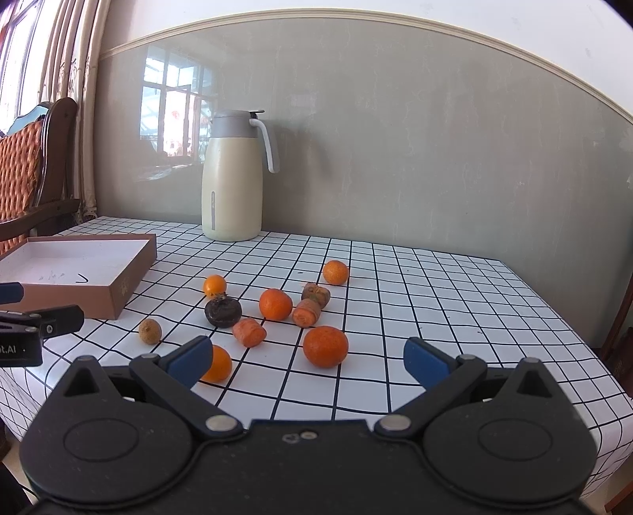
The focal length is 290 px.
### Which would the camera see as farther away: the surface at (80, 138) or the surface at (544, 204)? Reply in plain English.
The surface at (80, 138) sits farther back.

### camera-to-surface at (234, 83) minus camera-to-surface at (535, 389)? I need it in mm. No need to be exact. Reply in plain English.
The surface at (234, 83) is 550 millimetres farther back.

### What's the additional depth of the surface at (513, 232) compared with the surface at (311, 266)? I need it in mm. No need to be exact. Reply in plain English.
The surface at (513, 232) sits 108 millimetres further back.

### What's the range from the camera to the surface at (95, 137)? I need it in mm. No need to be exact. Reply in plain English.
Somewhere near 716 millimetres.

